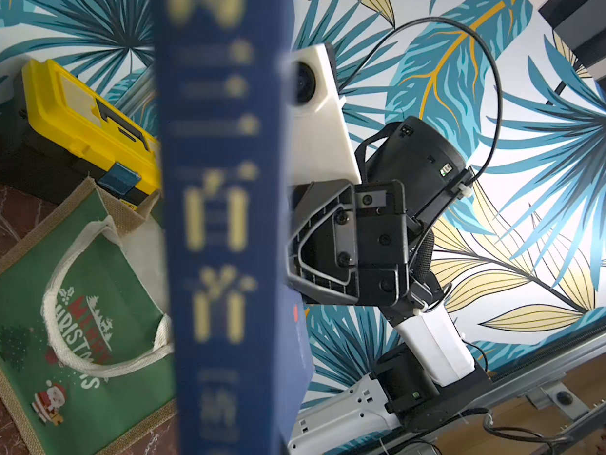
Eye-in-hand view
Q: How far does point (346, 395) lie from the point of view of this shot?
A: approximately 19.5 inches
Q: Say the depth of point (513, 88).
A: approximately 29.6 inches
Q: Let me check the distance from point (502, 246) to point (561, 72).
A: approximately 12.7 inches
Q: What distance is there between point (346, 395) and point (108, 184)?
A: approximately 21.8 inches
